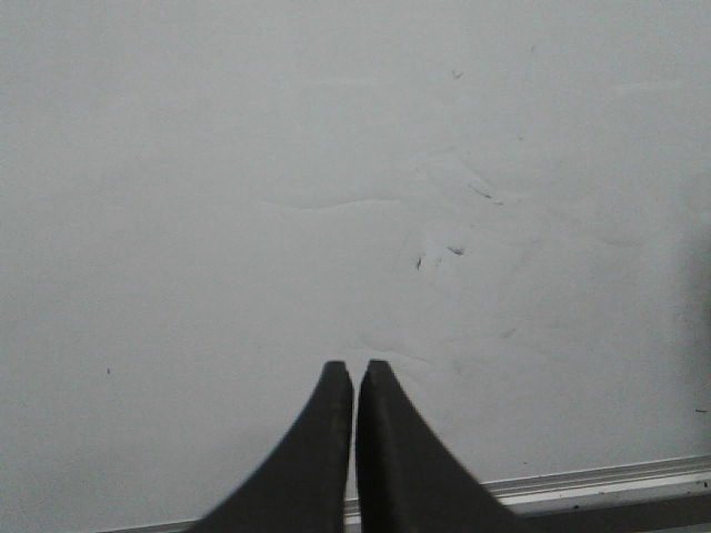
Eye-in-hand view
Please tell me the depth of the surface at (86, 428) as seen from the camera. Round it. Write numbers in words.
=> Twenty-five centimetres.
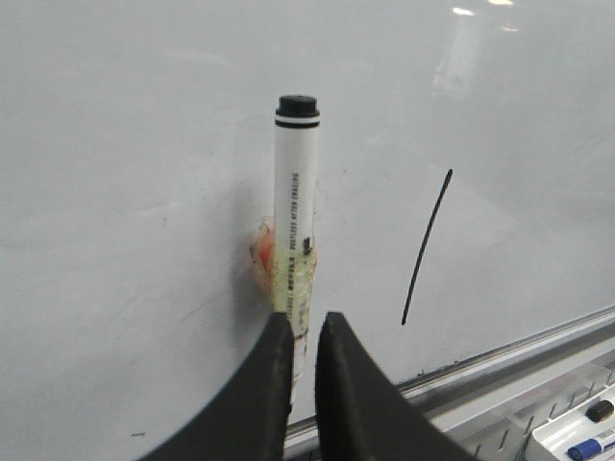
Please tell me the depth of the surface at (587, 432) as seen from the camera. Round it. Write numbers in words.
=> Forty-nine centimetres.
